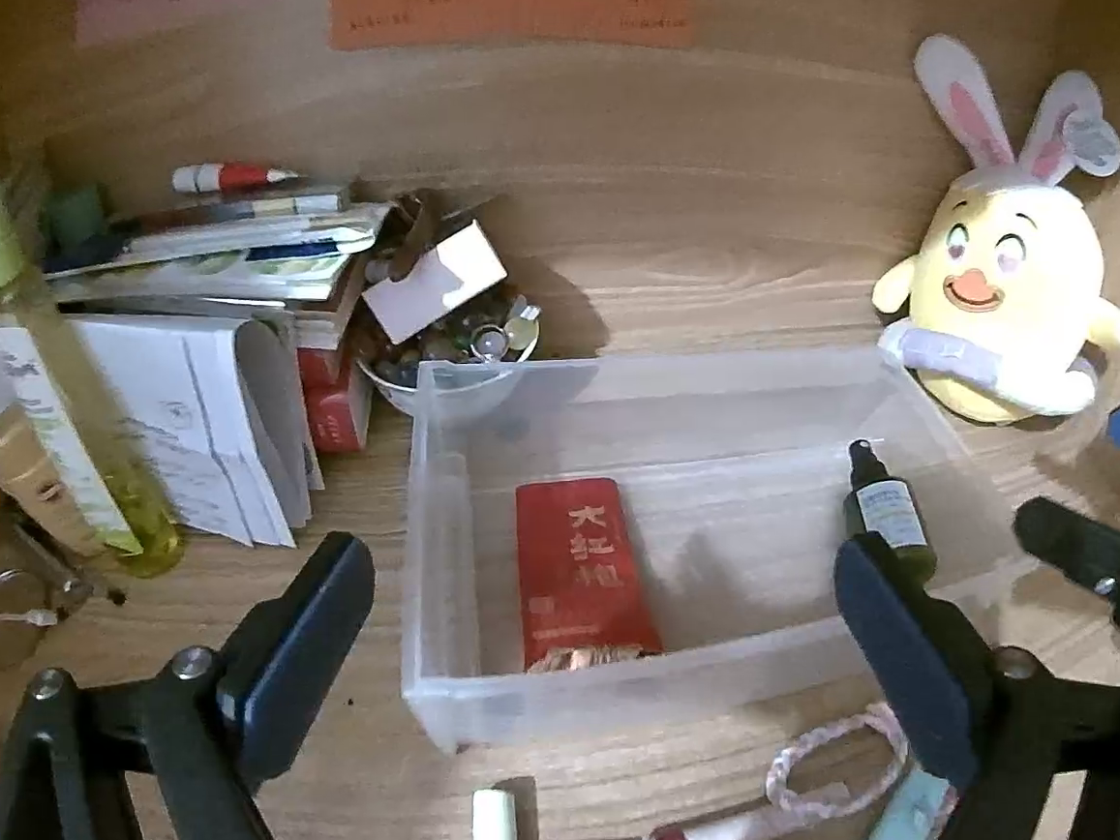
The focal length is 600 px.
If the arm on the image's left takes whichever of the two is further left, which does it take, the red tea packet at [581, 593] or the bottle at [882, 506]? The red tea packet.
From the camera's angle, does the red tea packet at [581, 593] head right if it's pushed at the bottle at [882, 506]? Yes.
